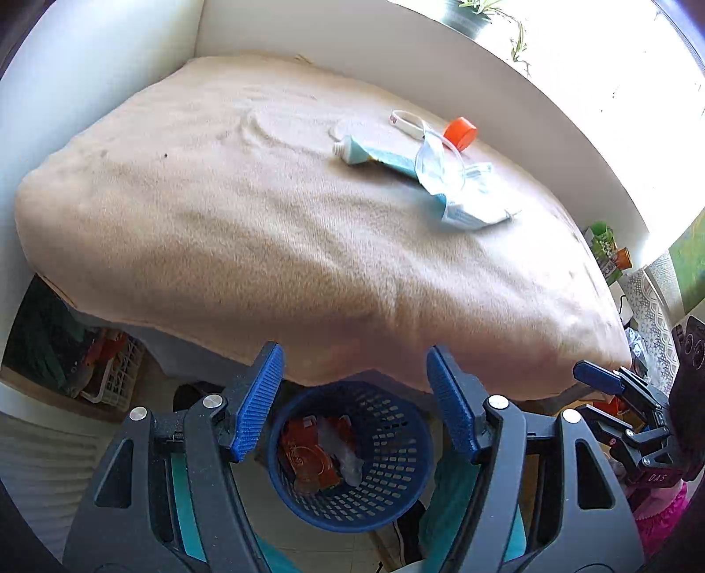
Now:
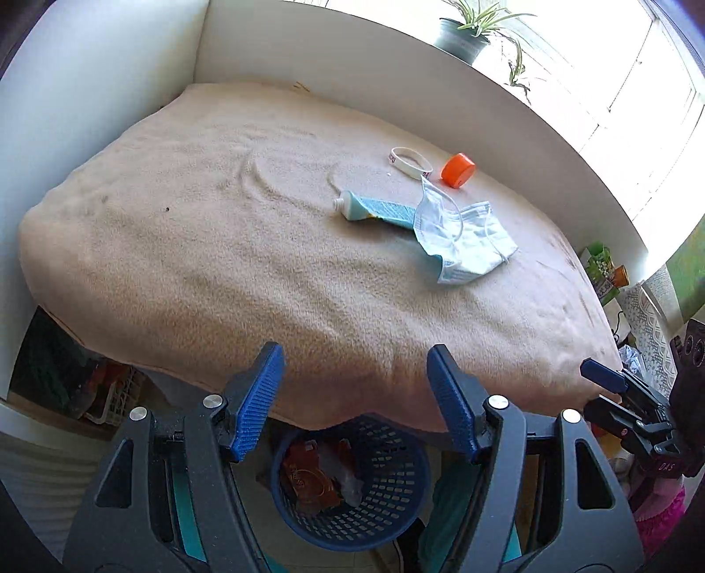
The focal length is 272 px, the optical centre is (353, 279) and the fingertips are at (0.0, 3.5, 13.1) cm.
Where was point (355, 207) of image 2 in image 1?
[355, 151]
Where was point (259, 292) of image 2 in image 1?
[254, 224]
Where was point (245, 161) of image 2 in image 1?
[245, 115]
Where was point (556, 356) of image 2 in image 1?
[564, 318]
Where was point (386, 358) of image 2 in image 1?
[389, 294]
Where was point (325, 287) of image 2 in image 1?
[324, 220]
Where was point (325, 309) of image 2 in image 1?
[323, 240]
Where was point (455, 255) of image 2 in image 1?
[458, 199]
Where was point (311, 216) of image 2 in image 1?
[310, 159]
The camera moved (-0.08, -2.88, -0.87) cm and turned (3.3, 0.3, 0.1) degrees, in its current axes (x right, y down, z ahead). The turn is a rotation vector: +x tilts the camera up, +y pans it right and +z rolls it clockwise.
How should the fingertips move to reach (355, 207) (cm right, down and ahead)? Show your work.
In image 1: (355, 151)
Lens distortion: too large to triangulate
Depth ≈ 18.7 cm
Right of the camera = (x − centre x) × depth ÷ focal length = (355 − 353) × 18.7 ÷ 272 = 0.1 cm
Down from the camera = (y − centre y) × depth ÷ focal length = (207 − 279) × 18.7 ÷ 272 = -4.9 cm
Offset = (right, down, depth) − fingertips = (0.1, -4.9, 18.7) − (0.0, 3.5, 13.1) = (0.1, -8.4, 5.6) cm
Would the fingertips close on that exact spot? no
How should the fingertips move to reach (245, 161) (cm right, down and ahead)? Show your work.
In image 1: (245, 115)
Lens distortion: too large to triangulate
Depth ≈ 21.6 cm
Right of the camera ≈ -9.8 cm
Down from the camera ≈ -10.7 cm
Offset = (right, down, depth) − fingertips = (-9.8, -10.7, 21.6) − (0.0, 3.5, 13.1) = (-9.8, -14.2, 8.5) cm
Would the fingertips close on that exact spot? no
